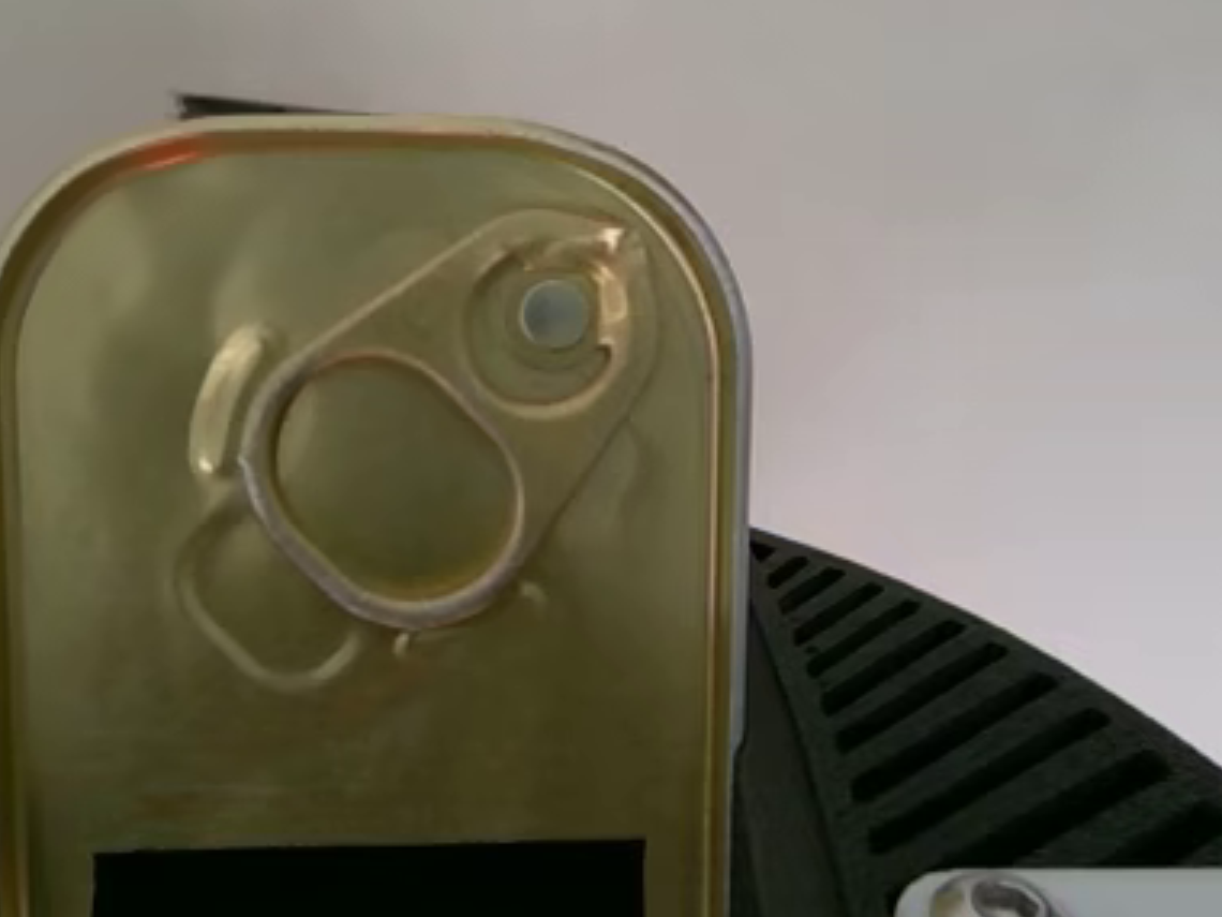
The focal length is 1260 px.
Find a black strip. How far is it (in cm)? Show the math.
Location: (371, 912)
Opposite edges: (93, 915), (645, 899)
Size in pixels = sqrt((645 - 93)**2 + (915 - 899)**2) = 552 px
True size ~ 4.1 cm
Distance from the camera = focal length * true size / size in pixels = 1260 * 4.1 / 552 = 9.4 cm
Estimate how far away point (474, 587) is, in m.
0.092
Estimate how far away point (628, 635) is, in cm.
9.3
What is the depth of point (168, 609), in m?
0.091
